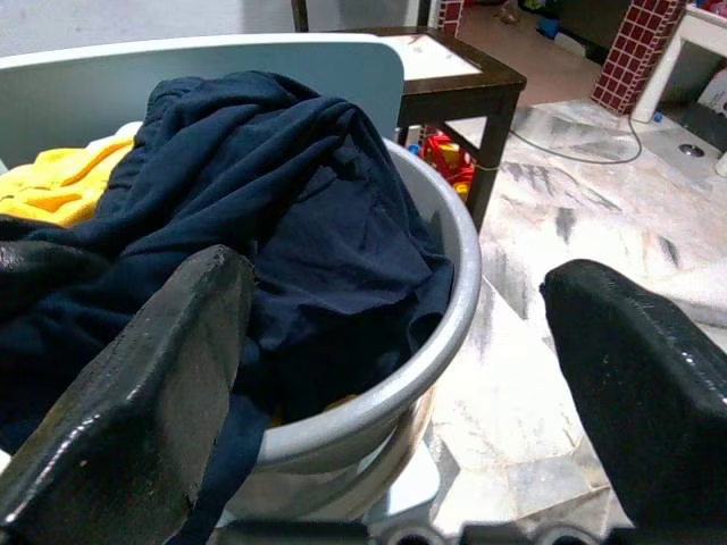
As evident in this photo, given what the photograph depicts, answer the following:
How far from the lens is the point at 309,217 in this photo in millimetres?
248

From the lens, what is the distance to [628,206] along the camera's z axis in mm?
1344

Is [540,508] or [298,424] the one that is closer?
[298,424]

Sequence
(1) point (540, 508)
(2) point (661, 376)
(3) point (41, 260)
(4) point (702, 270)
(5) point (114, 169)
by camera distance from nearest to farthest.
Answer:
(2) point (661, 376), (3) point (41, 260), (5) point (114, 169), (1) point (540, 508), (4) point (702, 270)

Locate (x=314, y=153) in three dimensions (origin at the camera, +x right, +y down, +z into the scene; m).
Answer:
(-0.027, -0.064, 0.256)

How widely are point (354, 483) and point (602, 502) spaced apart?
63.3 cm

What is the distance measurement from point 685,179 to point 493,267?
2.801 ft

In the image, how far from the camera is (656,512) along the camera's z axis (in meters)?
0.067

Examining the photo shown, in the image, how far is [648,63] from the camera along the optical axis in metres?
1.653

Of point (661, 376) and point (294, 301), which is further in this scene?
point (294, 301)

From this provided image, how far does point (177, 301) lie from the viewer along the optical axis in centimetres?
7.3

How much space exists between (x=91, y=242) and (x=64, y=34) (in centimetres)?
111.0

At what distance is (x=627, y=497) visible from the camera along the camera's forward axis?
2.89 inches

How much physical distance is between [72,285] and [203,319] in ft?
0.460

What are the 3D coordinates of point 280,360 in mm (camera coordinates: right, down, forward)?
(-40, 44, 221)

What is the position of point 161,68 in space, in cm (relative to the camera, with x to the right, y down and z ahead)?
(-17.3, -17.2, 39.4)

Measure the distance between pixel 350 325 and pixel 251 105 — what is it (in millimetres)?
135

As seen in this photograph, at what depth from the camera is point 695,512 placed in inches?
2.45

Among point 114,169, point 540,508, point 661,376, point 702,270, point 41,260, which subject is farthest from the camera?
point 702,270

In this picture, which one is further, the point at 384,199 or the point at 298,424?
the point at 384,199

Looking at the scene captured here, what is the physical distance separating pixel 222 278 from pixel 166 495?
1.41 inches

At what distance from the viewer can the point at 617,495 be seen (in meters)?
0.077

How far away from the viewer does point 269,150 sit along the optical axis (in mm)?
237
